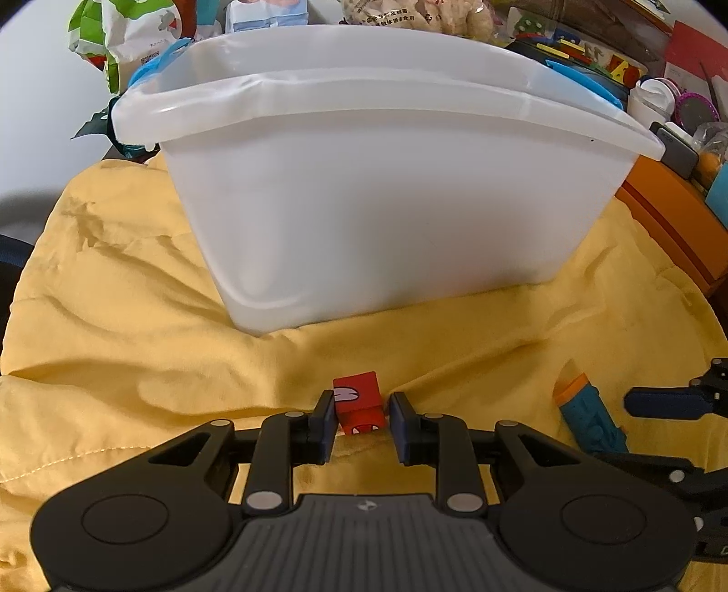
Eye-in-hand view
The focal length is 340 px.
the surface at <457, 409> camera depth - 163 mm
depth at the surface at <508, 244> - 176 mm
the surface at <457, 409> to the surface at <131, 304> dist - 200 mm
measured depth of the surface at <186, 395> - 147 mm
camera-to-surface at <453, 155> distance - 114 mm
